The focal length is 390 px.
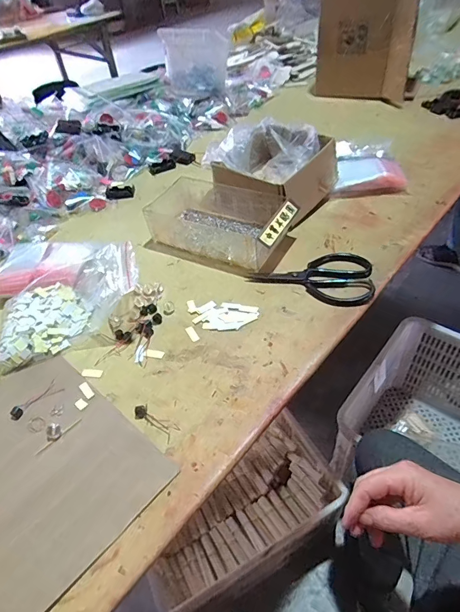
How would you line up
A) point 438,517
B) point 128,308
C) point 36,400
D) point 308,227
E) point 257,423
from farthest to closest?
1. point 308,227
2. point 128,308
3. point 36,400
4. point 257,423
5. point 438,517

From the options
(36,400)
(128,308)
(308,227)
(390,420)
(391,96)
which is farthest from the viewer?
(390,420)

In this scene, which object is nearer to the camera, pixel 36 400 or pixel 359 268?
pixel 36 400

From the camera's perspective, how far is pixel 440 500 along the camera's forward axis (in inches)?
13.98

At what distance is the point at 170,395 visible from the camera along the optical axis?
0.479m

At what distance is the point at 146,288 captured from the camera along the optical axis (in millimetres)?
609

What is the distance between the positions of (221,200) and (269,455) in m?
0.645

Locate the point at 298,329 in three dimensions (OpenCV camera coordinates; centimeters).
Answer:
(9.3, 3.3, 53.1)

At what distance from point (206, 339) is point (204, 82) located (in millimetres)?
874

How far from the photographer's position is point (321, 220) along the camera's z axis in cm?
71.0

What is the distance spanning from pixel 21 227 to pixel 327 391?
1.065 metres

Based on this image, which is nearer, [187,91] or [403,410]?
[187,91]

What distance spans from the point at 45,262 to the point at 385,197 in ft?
2.052

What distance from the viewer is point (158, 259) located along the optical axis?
67.1 cm

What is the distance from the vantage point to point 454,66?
4.079 ft

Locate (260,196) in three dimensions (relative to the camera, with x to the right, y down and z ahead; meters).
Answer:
(0.053, -0.190, 0.673)

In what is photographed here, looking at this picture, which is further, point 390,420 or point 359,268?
point 390,420

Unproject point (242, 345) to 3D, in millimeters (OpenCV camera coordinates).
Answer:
(17, 53, 520)

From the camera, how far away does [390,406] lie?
123.7cm

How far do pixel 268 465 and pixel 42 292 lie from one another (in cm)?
68.2

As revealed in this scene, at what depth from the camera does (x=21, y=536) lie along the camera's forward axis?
0.377 metres

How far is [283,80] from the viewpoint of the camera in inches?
49.22

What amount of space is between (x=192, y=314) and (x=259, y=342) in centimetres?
11.2
